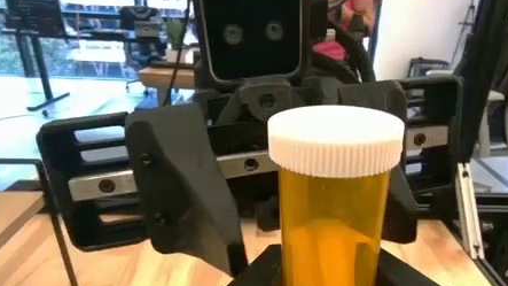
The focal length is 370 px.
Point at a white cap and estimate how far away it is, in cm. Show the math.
Position in the image: (335, 141)
Edges: (268, 141), (401, 141)
Span in the image = 401 - 268 = 133 px
Physical span ≈ 2.7 cm
Distance = focal length * physical span / span in the image = 370 * 2.7 / 133 = 7.5 cm
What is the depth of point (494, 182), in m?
2.78
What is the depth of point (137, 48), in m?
3.58
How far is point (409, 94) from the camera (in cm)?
17.5
